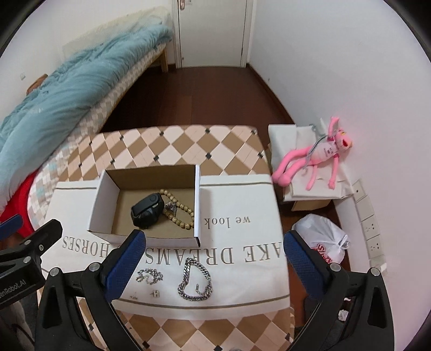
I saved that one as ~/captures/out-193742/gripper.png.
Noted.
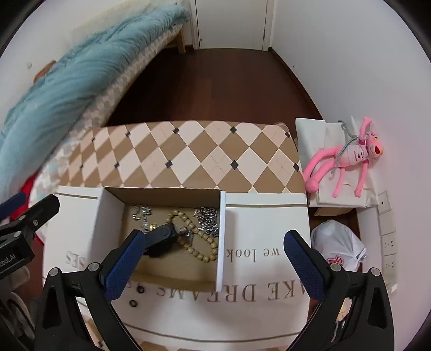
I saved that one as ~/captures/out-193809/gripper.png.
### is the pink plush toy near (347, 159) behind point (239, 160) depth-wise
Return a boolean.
true

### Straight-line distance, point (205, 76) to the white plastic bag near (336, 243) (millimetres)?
About 1460mm apart.

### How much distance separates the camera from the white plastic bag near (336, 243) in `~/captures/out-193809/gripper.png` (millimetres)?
I'd say 492mm.

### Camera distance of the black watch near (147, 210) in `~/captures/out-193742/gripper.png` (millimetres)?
That's 244mm.

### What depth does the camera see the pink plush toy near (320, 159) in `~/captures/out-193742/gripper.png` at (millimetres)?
Estimated at 649mm.

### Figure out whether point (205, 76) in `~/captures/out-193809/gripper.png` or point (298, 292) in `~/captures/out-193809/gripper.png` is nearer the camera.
Point (298, 292) in `~/captures/out-193809/gripper.png`.

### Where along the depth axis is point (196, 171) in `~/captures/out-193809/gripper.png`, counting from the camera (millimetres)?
Depth: 290mm.

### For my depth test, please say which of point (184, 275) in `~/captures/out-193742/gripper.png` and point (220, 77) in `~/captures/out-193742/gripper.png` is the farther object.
Point (220, 77) in `~/captures/out-193742/gripper.png` sits farther back.

